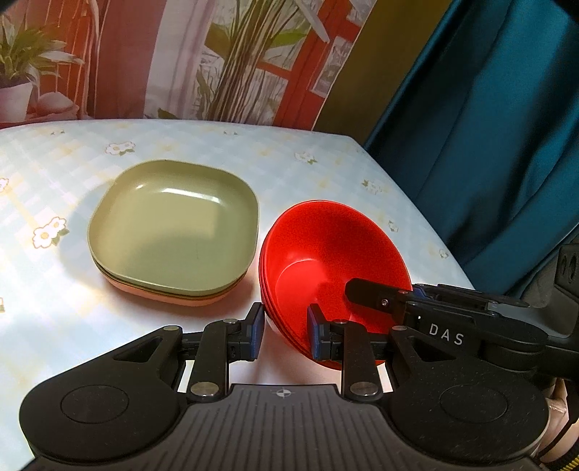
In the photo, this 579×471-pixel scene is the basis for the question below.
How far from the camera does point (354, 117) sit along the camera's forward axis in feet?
2.20

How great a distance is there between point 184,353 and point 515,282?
0.51m

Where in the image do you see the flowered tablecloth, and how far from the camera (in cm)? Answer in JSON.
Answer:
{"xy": [203, 141], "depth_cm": 39.2}

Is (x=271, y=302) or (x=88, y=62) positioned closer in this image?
(x=271, y=302)

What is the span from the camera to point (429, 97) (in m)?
0.50

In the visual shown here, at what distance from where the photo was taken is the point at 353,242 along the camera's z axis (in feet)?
0.69

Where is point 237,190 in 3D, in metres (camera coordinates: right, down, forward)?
(-0.048, -0.056, 0.274)

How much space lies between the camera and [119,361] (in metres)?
0.07

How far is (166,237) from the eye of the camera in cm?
23.5

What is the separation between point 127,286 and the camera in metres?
0.18

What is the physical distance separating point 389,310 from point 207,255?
0.524ft

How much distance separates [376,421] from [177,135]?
440mm

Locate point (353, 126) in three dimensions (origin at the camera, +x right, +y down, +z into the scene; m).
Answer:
(0.189, -0.328, 0.688)

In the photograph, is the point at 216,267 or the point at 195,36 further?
the point at 195,36

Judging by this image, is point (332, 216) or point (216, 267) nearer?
point (332, 216)

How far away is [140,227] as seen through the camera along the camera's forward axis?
0.753 feet

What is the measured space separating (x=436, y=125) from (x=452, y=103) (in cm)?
6.3

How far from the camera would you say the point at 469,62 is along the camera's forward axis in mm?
365
